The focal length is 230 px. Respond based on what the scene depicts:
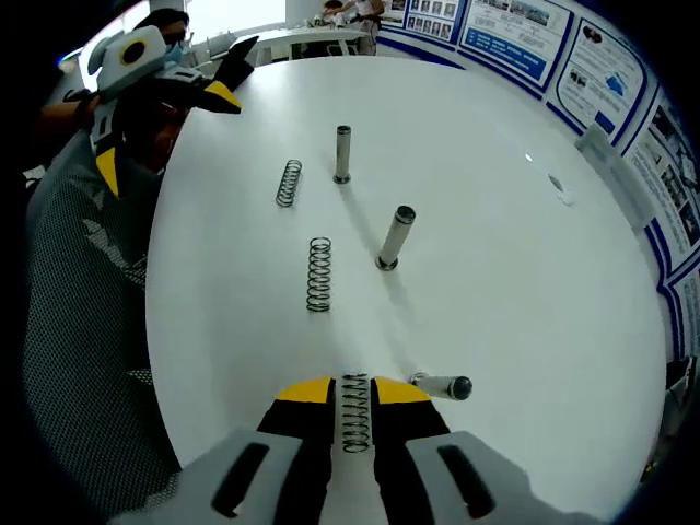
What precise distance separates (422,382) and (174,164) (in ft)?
1.207

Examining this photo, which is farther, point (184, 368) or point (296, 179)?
point (296, 179)

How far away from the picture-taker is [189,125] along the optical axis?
0.269m

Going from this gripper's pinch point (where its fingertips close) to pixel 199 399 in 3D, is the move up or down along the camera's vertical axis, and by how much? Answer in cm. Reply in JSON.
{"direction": "down", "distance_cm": 2.9}

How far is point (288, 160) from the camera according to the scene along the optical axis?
22.0 cm

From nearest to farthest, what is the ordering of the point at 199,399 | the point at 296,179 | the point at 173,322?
the point at 199,399 < the point at 173,322 < the point at 296,179

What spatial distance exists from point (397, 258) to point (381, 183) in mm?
86

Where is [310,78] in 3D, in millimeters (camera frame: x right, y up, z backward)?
(-93, 408, -357)

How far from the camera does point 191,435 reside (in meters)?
0.102

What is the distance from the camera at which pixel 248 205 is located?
19.0 centimetres

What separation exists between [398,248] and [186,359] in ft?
0.565

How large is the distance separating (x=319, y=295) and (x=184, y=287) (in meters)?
0.115

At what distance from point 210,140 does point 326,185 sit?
8.14 inches

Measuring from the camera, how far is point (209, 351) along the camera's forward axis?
0.435 ft

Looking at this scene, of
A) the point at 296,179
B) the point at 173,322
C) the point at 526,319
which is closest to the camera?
the point at 173,322

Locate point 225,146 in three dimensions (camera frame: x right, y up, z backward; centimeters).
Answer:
(-16.5, 16.1, -23.2)

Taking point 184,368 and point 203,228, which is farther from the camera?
point 203,228

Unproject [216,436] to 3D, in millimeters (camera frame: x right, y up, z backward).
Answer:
(-95, -115, -106)

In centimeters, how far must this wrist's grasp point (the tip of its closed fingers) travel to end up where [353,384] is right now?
1.4

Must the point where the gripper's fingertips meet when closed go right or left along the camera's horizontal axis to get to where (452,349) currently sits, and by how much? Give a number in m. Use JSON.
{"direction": "right", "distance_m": 0.066}

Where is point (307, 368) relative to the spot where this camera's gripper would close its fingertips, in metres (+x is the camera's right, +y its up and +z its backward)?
(-0.034, -0.001, -0.011)

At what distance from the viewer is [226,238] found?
173mm

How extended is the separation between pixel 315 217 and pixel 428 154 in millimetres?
164

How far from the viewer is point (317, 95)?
30.6 centimetres

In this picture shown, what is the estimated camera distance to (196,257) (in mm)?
163

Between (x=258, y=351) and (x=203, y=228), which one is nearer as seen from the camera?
(x=258, y=351)

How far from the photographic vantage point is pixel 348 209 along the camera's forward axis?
0.193 metres
